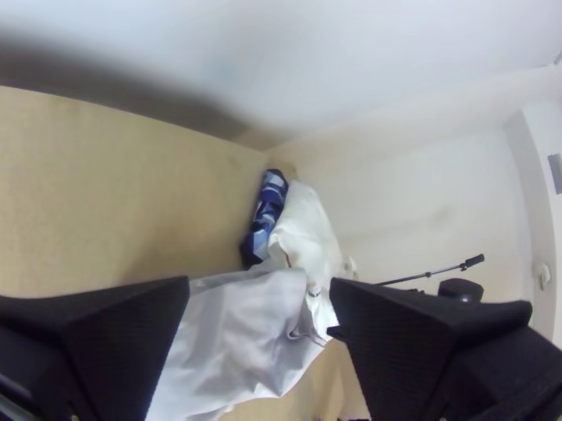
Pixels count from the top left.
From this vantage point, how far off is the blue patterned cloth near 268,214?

46.6 centimetres.

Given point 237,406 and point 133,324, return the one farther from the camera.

Point 237,406.

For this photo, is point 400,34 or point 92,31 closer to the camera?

Point 92,31.

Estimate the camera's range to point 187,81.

51.7 centimetres.

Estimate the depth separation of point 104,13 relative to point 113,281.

3.6 centimetres.

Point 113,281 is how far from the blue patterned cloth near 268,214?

29.2 centimetres.

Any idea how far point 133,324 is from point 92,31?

46.0 centimetres.

